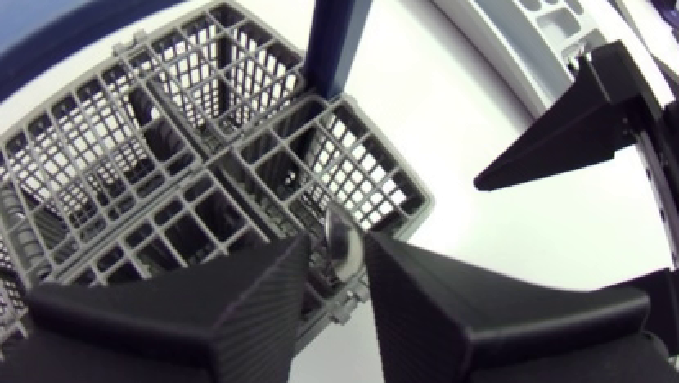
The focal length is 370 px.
Find the distance between the point at x=400, y=187 and the camera. Give it in millimetres. Format: JSON -> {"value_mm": 159}
From where this photo was taken, how far away is the point at x=337, y=370? Give it in millimetres. Format: JSON -> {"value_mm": 232}
What's the distance from my viewpoint to the point at x=602, y=285? Give it in millimetres. Format: JSON -> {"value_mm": 313}
Is the distance from the camera to the point at x=609, y=380 greater than the distance to the point at x=414, y=40? Format: JSON -> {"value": false}
Camera-to-point at x=637, y=66 range? Give it in millimetres. Format: JSON -> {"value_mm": 126}
